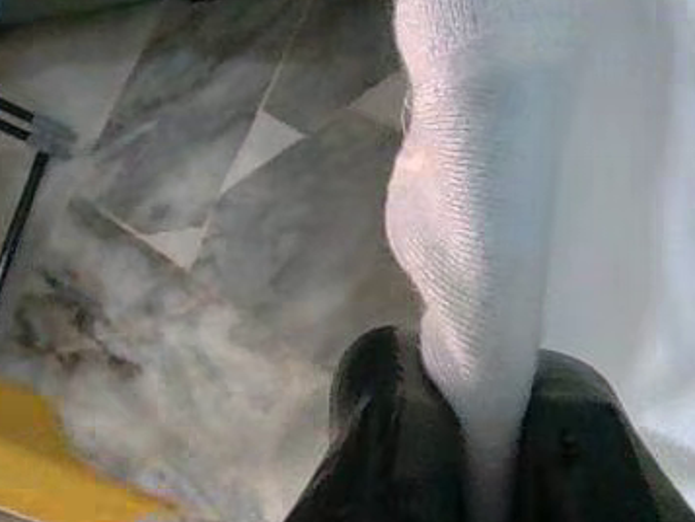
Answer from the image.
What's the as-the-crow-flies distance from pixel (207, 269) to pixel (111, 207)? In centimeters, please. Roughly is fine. approximately 24 centimetres
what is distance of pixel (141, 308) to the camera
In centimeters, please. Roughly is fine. approximately 111 centimetres
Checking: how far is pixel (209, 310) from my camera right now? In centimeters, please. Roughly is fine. approximately 106 centimetres
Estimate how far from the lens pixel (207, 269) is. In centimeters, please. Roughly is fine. approximately 108 centimetres
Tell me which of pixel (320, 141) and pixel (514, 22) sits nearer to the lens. pixel (514, 22)
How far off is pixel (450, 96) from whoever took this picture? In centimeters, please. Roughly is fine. approximately 7 centimetres
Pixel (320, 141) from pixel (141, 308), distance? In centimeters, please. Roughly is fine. approximately 34 centimetres
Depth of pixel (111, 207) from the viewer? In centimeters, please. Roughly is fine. approximately 123 centimetres
